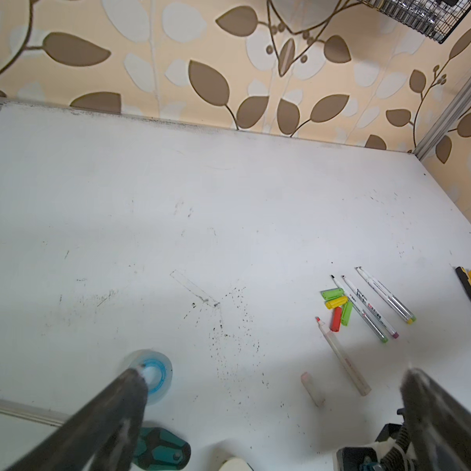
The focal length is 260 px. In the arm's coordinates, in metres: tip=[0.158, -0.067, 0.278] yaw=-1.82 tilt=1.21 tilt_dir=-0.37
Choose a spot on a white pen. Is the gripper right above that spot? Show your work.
White pen: at (363, 298)
Going straight down, the gripper lands at: (194, 453)
Gap right in the image ≈ 0.259 m
Gap up in the image ≈ 0.210 m
Image right, in the arm's axes = (cos(yaw), sin(yaw)) = (cos(-1.82), sin(-1.82)) = (-0.247, -0.969)
Image up, in the arm's axes = (-sin(yaw), cos(yaw)) = (0.969, -0.247)
Move = gap right × image right + gap up × image up = 0.259 × (-0.247, -0.969) + 0.210 × (0.969, -0.247) = (0.140, -0.303) m
New position = tip + move = (0.158, -0.067) + (0.140, -0.303) = (0.298, -0.370) m
Distance to move = √(0.140² + (-0.303)²) = 0.334 m
Lined up (within 0.02 m)? 0.334 ≥ 0.02, so no
